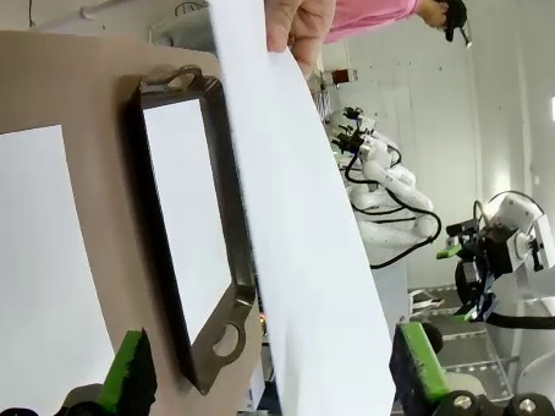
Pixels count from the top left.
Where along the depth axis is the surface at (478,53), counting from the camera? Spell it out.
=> Four hundred twenty-seven centimetres.
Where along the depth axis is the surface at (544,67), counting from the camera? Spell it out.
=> Two hundred eighty-two centimetres.
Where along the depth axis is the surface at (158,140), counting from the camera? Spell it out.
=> Fifty-one centimetres.
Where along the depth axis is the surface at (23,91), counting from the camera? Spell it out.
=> Twenty-nine centimetres.
